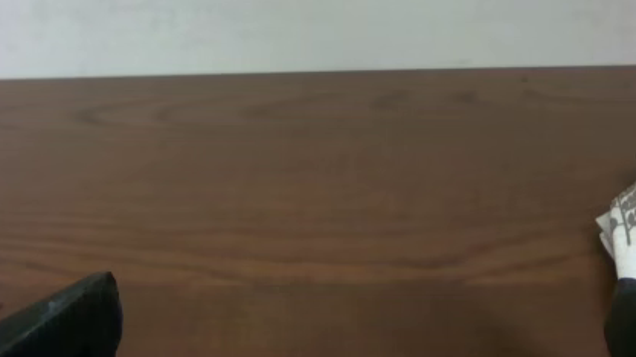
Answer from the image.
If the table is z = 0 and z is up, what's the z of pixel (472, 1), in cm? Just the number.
8.3
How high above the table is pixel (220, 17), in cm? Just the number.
7.2
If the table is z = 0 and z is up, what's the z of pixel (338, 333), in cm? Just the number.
0.0
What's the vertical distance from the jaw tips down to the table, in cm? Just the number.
16.8
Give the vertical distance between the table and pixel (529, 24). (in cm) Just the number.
5.4
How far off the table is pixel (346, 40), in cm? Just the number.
4.0
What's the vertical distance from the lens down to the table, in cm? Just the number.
24.6
